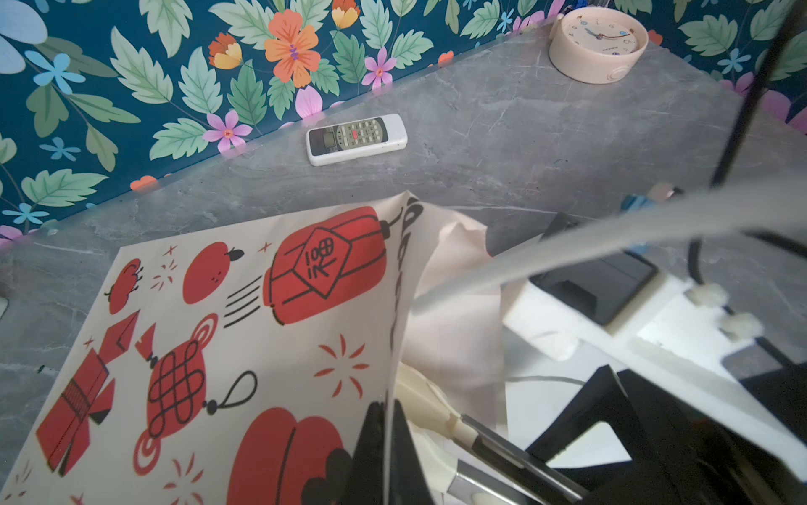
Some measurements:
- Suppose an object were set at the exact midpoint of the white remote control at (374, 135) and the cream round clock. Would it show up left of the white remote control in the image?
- No.
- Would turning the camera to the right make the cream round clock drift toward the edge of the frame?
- No.
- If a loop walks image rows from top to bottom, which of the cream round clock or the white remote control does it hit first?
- The cream round clock.
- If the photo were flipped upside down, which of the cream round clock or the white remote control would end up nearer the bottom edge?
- The cream round clock.
